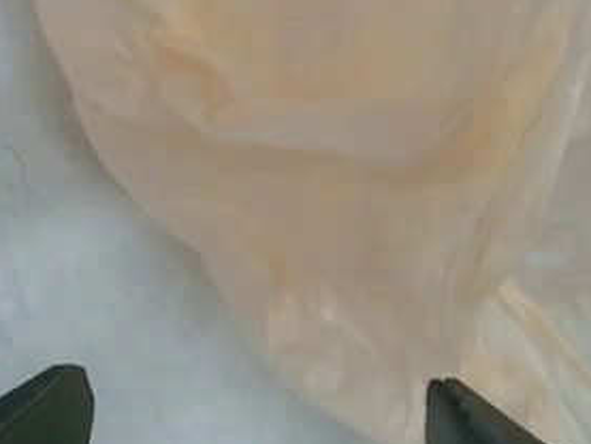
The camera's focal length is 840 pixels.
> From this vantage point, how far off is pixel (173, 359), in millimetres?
310
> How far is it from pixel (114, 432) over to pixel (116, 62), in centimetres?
12.8
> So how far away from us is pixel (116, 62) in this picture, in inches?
10.6
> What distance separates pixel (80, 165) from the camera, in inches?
11.4
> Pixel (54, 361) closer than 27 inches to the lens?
Yes
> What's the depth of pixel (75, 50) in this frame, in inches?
10.6
